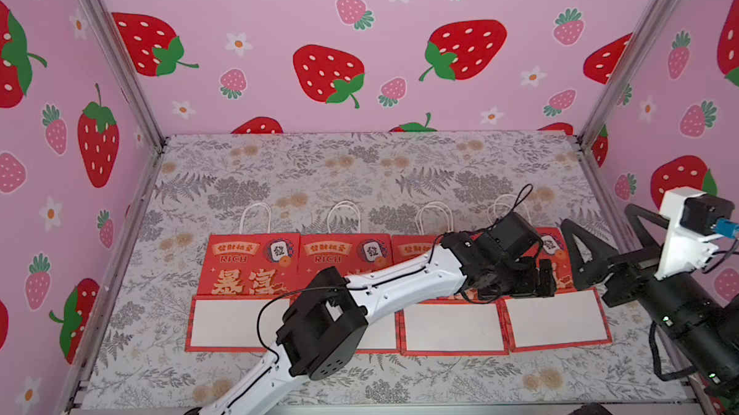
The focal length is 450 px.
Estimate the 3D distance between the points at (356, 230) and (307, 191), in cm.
17.1
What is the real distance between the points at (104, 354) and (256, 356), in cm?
29.6
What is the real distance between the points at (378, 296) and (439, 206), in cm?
54.9
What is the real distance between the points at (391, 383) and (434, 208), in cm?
42.2
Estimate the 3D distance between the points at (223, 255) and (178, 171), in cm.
30.0
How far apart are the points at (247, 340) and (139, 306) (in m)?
0.250
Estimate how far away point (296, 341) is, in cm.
59.4
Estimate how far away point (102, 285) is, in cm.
101.2
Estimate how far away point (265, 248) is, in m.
1.019
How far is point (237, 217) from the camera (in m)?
1.080
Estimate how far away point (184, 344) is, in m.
0.882
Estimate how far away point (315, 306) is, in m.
0.574
